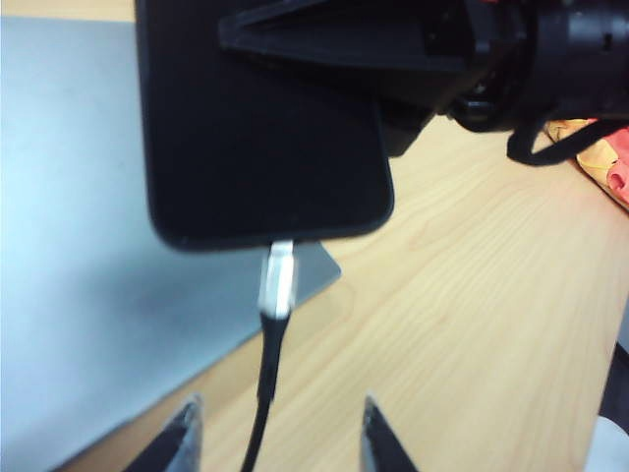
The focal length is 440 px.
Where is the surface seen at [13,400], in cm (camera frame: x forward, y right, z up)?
(15.2, -10.5, -5.6)

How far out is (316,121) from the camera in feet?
0.494

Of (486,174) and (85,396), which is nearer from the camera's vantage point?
(85,396)

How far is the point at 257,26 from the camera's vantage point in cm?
15.2

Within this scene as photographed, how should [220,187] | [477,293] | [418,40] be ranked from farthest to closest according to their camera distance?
[477,293], [418,40], [220,187]

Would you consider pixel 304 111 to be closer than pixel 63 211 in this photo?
Yes

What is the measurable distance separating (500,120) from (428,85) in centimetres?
4.4

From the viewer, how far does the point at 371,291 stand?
304 millimetres

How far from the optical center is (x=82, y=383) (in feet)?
0.545

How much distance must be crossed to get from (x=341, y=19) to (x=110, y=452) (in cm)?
18.4

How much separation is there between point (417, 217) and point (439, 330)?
0.111 m

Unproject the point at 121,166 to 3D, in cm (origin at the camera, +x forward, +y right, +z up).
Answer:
(23.4, -10.5, 3.7)

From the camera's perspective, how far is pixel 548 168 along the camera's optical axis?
649 mm

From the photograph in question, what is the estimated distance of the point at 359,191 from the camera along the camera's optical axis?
0.484 feet

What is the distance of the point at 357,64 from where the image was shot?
144 millimetres

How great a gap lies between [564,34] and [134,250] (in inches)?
7.74

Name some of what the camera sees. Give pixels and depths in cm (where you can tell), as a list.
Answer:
- phone (264, 137): 14.5 cm
- cord (262, 388)

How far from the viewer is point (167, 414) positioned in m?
0.192
